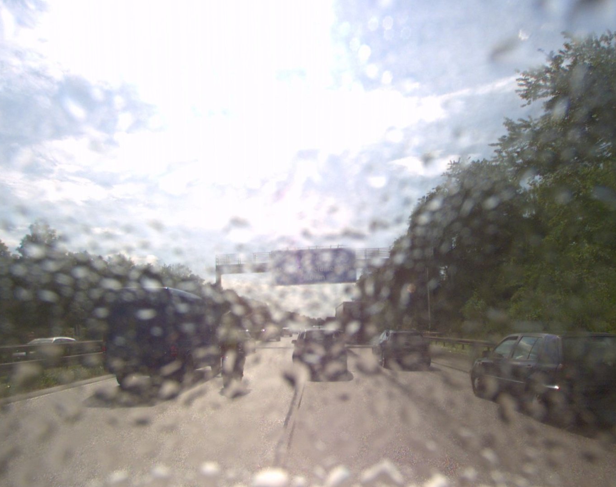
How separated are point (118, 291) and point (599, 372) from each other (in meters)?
10.3

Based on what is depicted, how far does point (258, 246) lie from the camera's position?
4200 centimetres

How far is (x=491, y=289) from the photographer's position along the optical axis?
35.5m

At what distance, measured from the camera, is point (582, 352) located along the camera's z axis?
293 inches

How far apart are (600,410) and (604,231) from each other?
71.1 ft

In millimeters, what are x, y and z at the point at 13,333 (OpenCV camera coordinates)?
(-42654, 12845, 62564)

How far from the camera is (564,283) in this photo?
24.1 m

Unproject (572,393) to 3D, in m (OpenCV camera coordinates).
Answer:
(3.72, 2.06, 5.91)

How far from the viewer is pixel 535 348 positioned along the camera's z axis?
7165 mm

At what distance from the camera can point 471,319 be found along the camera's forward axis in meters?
37.2

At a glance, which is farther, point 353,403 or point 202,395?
point 202,395

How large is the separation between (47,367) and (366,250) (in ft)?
110

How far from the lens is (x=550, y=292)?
24649 millimetres

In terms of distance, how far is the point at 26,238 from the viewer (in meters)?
75.4

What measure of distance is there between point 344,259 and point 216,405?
3422cm

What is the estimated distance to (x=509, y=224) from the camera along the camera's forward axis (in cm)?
4558

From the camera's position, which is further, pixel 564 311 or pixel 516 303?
pixel 516 303

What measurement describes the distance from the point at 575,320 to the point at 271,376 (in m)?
15.0

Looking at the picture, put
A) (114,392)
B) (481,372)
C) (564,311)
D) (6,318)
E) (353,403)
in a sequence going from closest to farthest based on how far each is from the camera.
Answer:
(353,403) < (481,372) < (114,392) < (564,311) < (6,318)

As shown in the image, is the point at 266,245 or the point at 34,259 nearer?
the point at 266,245

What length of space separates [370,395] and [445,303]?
40.9 m

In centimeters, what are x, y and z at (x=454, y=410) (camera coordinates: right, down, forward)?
(264, 296, 753)

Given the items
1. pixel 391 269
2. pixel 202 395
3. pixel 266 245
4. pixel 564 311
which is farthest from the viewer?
pixel 391 269
